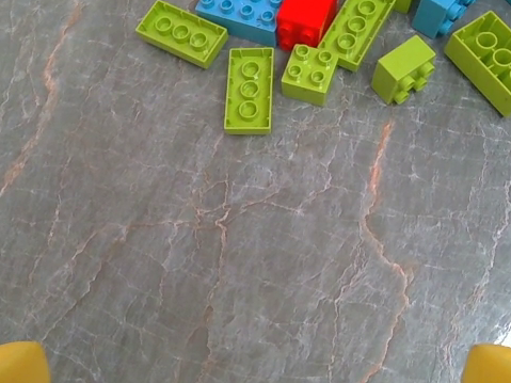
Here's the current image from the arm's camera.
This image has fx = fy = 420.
[request] Which of the small lime brick at pixel <309, 72> or the lime green brick at pixel <195, 40> would a right-to-left scan of the image pass over first?
[reply] the small lime brick
[request] If the image's left-right axis were kept as is, which side of the small lime brick at pixel <309, 72> would the lime green brick at pixel <195, 40> be on: right or left?
[reply] left
[request] Sweeping upward from the bottom border of the picture, would the small lime brick at pixel <309, 72> be reached before the red lego brick at pixel <307, 13>?
[reply] yes
